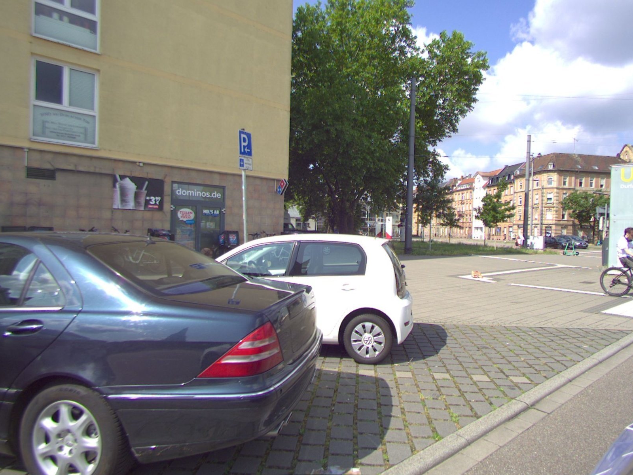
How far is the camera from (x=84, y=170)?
11.6 meters

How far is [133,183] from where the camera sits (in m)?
12.4

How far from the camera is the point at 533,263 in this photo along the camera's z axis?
18.8 meters

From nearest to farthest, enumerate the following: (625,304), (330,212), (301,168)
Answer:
(625,304) → (301,168) → (330,212)

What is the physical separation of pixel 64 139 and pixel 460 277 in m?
12.8

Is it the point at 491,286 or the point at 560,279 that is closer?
the point at 491,286

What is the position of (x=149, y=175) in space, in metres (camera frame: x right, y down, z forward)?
(-5.37, -1.92, 12.73)

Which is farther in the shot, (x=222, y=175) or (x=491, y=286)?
(x=222, y=175)

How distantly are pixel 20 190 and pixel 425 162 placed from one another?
33.6 m

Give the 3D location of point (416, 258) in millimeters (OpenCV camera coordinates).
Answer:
(5058, 1006, 19762)

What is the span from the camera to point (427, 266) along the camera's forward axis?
15.9 m

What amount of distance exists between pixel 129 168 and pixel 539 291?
12416mm

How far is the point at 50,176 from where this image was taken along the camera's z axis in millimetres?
11064

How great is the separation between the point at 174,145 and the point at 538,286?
39.7 ft

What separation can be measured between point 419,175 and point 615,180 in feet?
76.9

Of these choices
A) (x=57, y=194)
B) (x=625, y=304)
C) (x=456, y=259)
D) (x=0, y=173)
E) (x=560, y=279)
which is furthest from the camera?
(x=456, y=259)

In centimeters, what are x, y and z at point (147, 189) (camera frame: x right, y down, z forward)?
(-542, -149, 1266)

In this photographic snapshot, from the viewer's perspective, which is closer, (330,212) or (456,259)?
(456,259)

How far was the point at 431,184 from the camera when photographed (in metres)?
25.2

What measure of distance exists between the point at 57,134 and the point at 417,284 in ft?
36.1

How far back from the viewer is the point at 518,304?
27.4ft

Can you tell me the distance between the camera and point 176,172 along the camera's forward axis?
13237 millimetres

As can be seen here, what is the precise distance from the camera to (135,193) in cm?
1243
